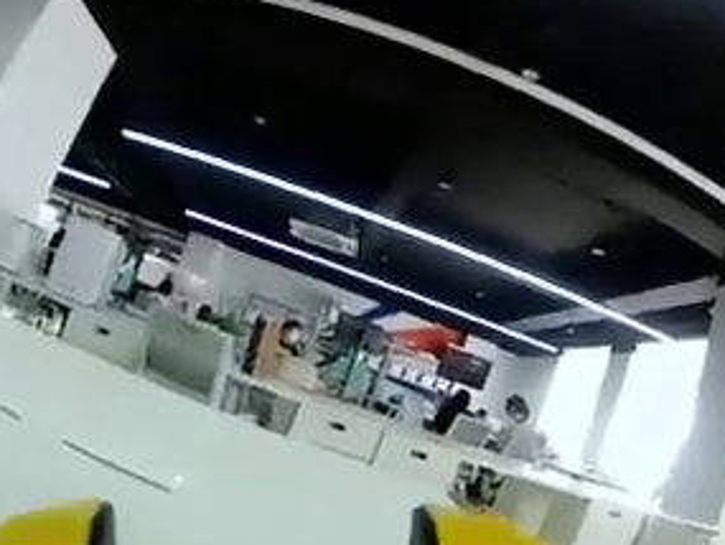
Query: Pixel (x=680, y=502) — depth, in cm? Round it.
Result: 344 cm
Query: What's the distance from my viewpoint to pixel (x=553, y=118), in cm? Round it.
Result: 306 cm
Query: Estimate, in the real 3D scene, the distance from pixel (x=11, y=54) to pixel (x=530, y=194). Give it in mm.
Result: 3756 mm
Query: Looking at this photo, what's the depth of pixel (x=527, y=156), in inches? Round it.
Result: 140 in
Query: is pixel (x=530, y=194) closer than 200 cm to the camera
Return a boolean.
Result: false
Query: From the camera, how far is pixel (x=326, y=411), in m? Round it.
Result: 2.39 m
